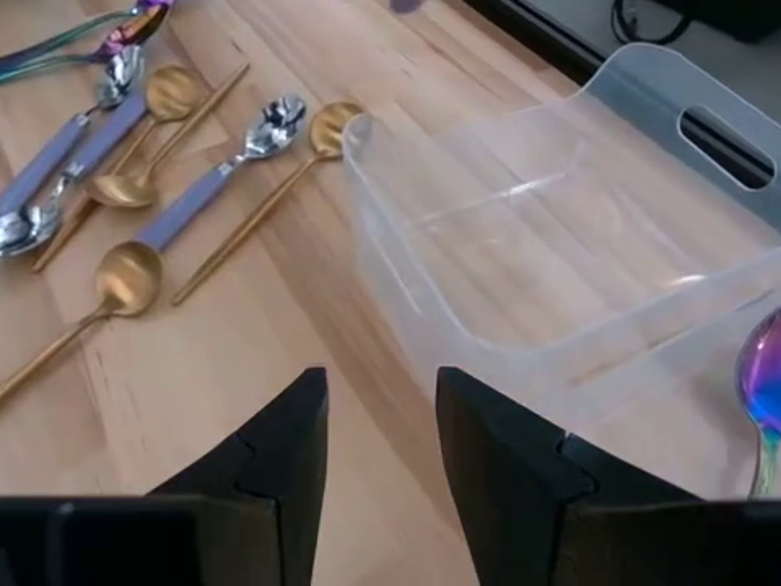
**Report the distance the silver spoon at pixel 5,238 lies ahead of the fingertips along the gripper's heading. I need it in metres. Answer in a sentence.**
The silver spoon at pixel 5,238 is 0.179 meters ahead.

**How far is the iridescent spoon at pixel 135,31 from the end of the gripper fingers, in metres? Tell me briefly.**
Around 0.397 meters, I'd say.

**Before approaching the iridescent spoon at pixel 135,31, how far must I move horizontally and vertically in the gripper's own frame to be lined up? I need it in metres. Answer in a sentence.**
Move 0.166 meters left and 0.104 meters up.

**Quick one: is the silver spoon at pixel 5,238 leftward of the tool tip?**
yes

